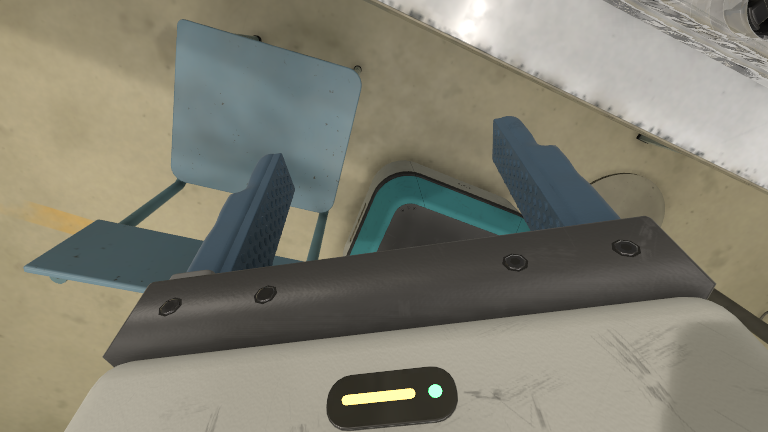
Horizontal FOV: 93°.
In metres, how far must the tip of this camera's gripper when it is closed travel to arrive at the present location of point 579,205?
0.084

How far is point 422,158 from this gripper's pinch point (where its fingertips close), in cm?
104.1

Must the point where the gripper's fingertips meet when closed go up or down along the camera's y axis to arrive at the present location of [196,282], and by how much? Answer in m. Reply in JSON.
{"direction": "down", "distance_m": 0.041}

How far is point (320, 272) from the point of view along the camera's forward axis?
7.7 centimetres

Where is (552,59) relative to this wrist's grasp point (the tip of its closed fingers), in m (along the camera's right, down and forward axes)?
(0.158, -0.122, 0.183)

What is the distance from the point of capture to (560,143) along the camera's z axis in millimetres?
1186

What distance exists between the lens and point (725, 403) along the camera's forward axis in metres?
0.046

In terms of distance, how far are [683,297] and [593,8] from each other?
1.192 ft

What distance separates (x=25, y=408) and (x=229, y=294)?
2.242 metres

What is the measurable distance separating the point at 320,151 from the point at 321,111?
0.247 ft

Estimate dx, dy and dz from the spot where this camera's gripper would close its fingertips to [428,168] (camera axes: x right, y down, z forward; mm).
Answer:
(136, -120, 964)

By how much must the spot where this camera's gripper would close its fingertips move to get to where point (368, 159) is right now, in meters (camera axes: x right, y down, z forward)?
(-0.052, -0.156, 1.014)

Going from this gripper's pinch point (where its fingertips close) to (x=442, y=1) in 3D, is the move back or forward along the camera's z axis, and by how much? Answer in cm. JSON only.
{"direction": "forward", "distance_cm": 15.9}

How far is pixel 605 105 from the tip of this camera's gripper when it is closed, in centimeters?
31.2

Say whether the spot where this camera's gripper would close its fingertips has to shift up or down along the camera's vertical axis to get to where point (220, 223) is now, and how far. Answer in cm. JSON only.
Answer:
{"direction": "down", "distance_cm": 2.9}

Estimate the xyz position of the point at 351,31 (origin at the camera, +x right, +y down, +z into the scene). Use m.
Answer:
(-0.091, -0.517, 1.021)

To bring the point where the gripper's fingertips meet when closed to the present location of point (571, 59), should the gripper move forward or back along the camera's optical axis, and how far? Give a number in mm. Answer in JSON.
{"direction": "forward", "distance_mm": 184}

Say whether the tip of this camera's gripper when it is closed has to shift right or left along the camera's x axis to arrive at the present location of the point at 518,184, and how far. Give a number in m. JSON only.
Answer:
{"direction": "right", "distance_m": 0.045}

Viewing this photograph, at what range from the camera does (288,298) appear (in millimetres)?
73

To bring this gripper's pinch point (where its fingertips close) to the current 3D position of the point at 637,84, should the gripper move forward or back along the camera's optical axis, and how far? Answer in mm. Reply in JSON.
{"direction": "forward", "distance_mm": 197}
